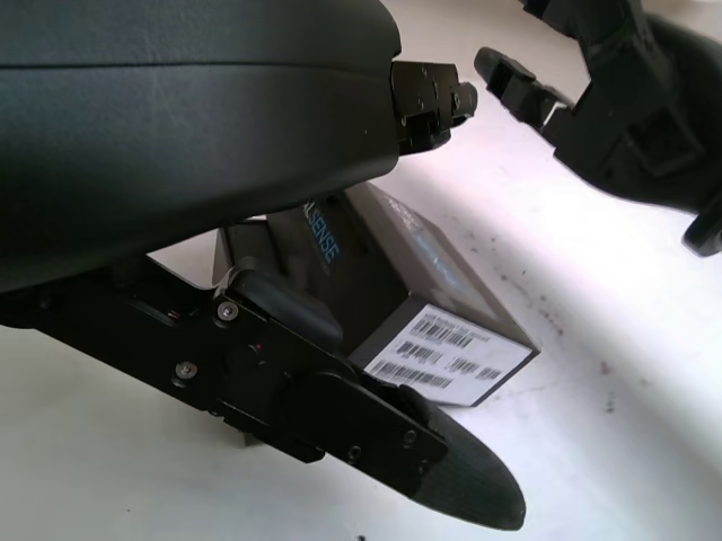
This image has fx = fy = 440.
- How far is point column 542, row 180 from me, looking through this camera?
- 46.2 centimetres
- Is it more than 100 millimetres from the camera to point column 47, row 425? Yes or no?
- yes
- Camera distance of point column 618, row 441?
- 21.6 centimetres
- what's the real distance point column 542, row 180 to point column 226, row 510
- 43.0 centimetres
